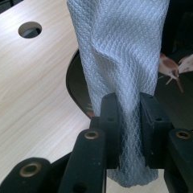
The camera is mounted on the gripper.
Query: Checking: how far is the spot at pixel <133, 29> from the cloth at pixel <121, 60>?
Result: 2.0 cm
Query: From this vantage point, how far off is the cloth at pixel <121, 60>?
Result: 8.7 cm
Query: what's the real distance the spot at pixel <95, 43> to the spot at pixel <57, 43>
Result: 30.5 cm
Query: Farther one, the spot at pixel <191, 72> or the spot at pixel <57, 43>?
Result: The spot at pixel <57, 43>
